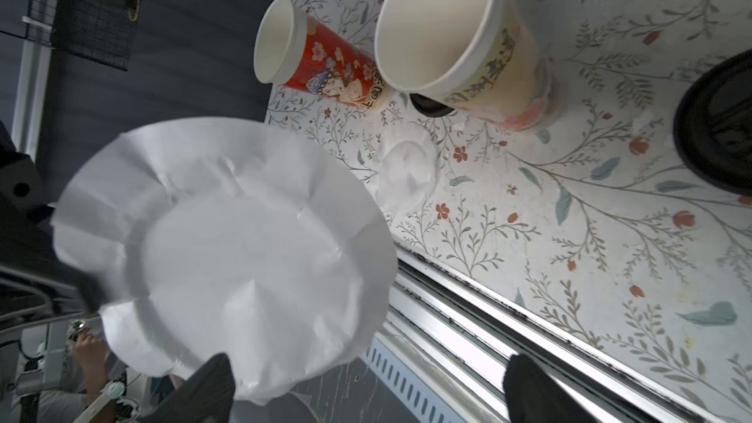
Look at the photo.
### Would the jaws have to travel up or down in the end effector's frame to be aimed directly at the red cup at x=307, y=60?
up

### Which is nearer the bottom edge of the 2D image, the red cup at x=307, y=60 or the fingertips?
the fingertips

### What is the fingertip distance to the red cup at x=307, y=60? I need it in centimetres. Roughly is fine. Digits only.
31

